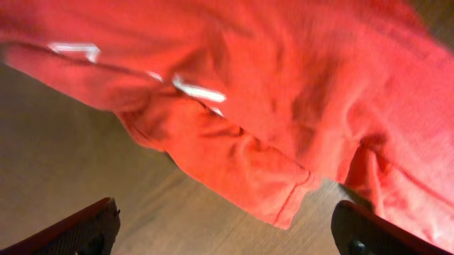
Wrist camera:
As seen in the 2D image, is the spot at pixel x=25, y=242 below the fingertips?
Yes
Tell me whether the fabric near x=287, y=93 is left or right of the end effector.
Right
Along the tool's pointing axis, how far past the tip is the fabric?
~0.140 m
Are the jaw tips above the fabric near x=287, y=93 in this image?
No
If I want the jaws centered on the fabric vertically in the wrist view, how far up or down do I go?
Up by 0.010 m
